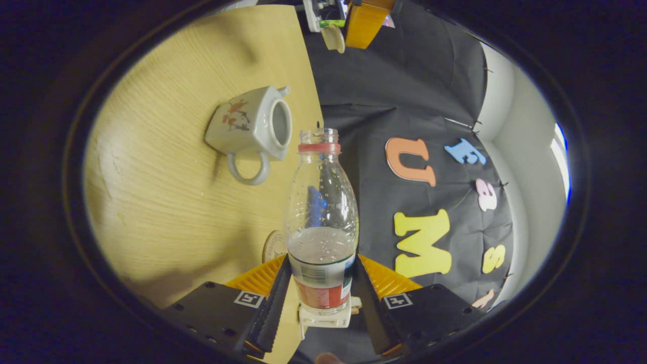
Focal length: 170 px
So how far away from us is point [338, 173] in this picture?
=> 4.3 inches or so.
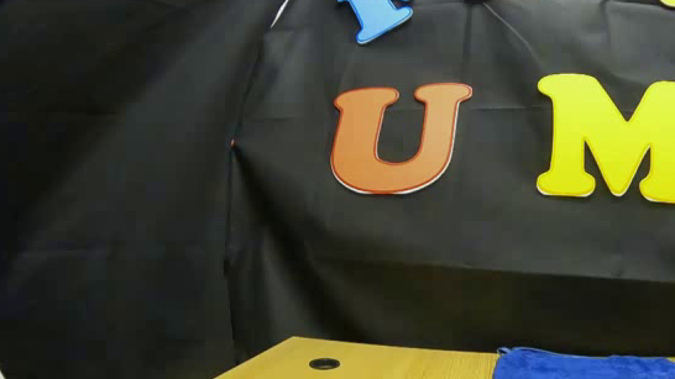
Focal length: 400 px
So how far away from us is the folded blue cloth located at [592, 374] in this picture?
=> 16.3 inches or so.
